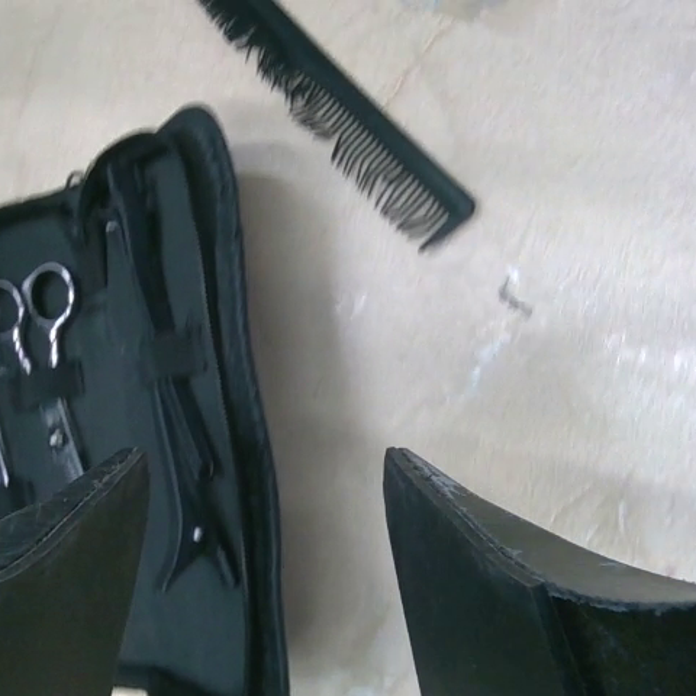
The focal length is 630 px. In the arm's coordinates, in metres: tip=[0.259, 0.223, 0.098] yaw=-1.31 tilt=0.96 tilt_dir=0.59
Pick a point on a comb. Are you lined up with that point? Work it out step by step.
Comb: at (415, 192)
Spot straight below the gripper: (367, 446)
Error right in the picture ≈ 0.021 m
Error up in the picture ≈ 0.089 m
Picture right, in the arm's axes = (cos(yaw), sin(yaw)) = (cos(-1.31), sin(-1.31)) = (0.258, -0.966)
Picture up, in the arm's axes = (-sin(yaw), cos(yaw)) = (0.966, 0.258)
Move = error right * picture right + error up * picture up = 0.021 * (0.258, -0.966) + 0.089 * (0.966, 0.258) = (0.091, 0.003) m
Goal = tip + move = (0.259, 0.223) + (0.091, 0.003) = (0.350, 0.226) m
Length of the move = sqrt(0.091^2 + 0.003^2) = 0.091 m
Lined up (within 0.02 m)? 0.091 >= 0.02, so no
